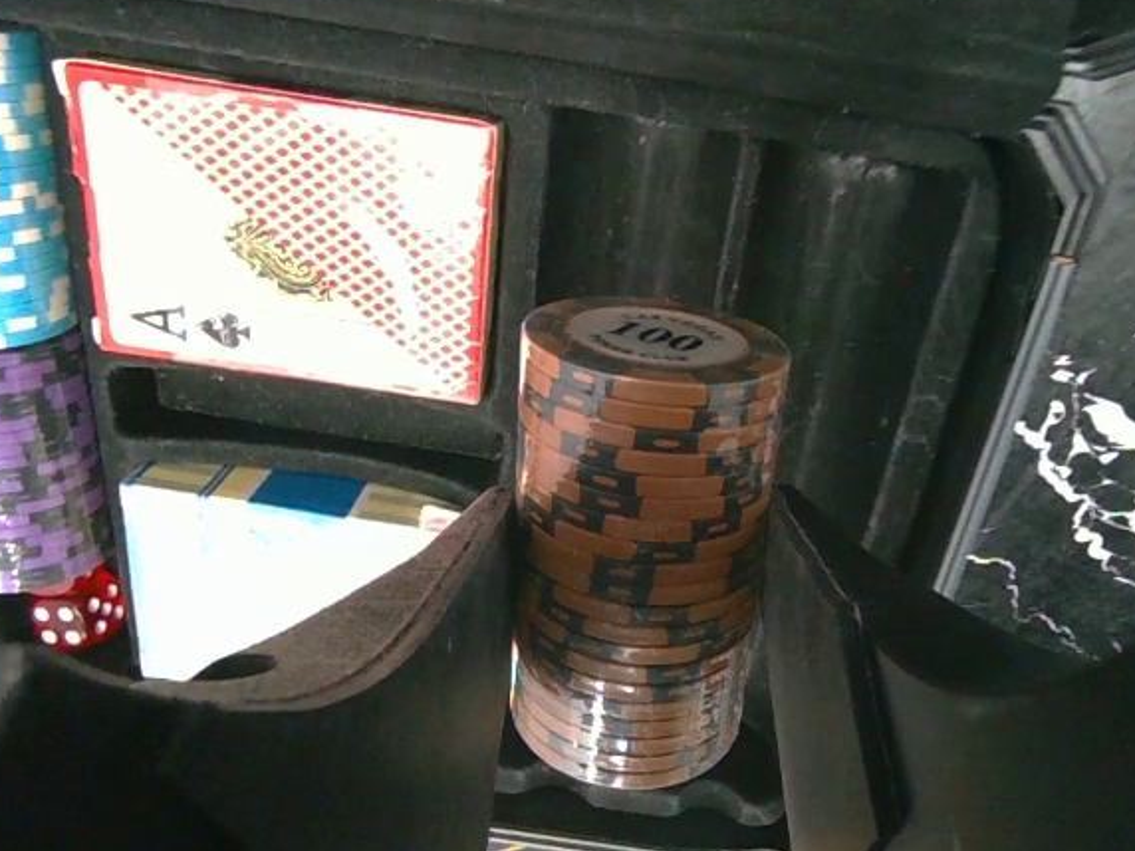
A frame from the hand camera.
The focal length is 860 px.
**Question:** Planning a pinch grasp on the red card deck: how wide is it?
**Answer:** The span of the red card deck from edge to edge is 3.5 inches.

